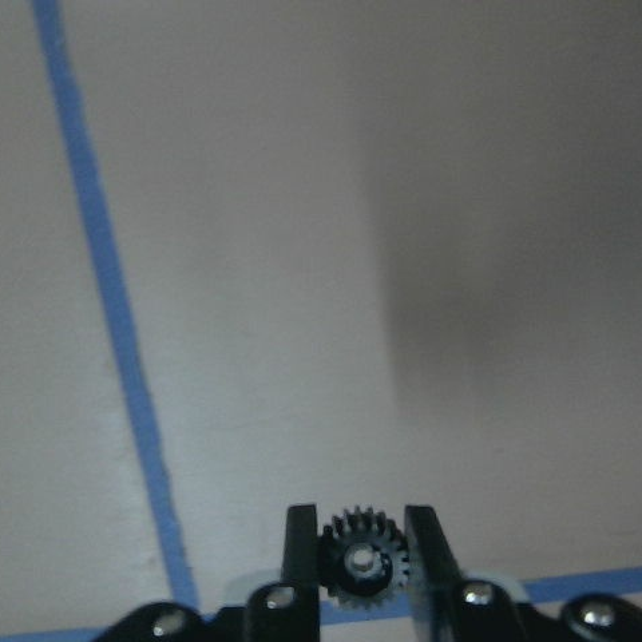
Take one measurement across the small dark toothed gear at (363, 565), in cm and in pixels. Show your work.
Real size ≈ 2.1 cm
Opposite edges: (363, 511), (363, 607)
Size in the image = 607 - 511 = 96 px
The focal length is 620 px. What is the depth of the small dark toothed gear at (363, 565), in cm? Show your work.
Distance = focal length * real size / size in the image = 620 * 2.1 / 96 = 13.6 cm
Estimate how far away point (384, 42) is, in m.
0.194
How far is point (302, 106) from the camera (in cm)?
19.9
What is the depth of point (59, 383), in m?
0.221
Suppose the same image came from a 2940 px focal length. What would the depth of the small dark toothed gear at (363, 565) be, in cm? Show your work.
Distance = focal length * real size / size in the image = 2940 * 2.1 / 96 = 64.3 cm
